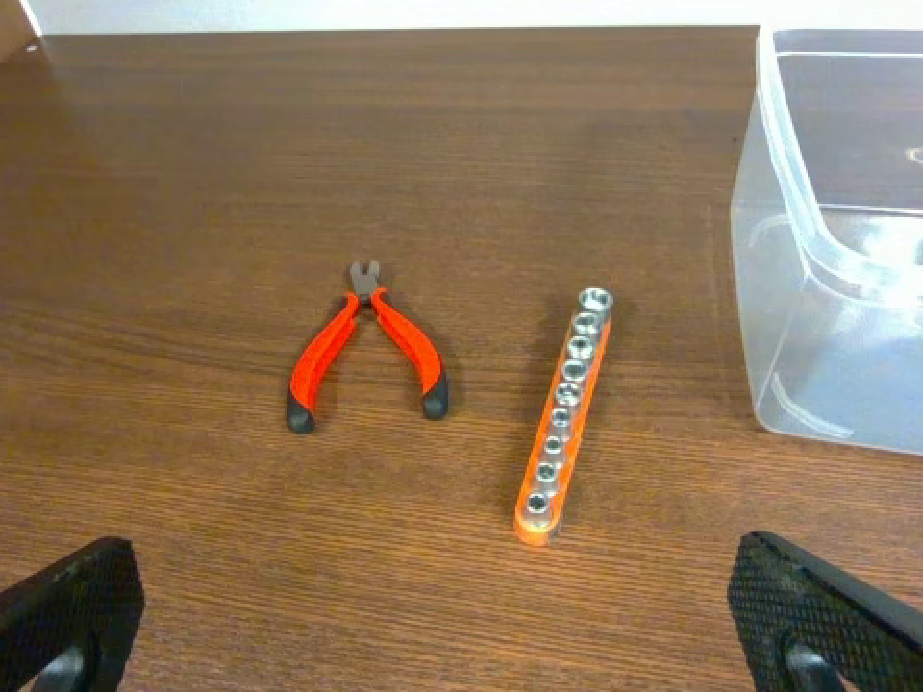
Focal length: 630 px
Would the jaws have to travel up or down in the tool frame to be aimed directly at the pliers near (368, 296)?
down
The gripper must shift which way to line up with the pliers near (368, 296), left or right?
left
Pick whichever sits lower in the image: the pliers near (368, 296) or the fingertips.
the fingertips
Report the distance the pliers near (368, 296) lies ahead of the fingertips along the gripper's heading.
about 0.229 m
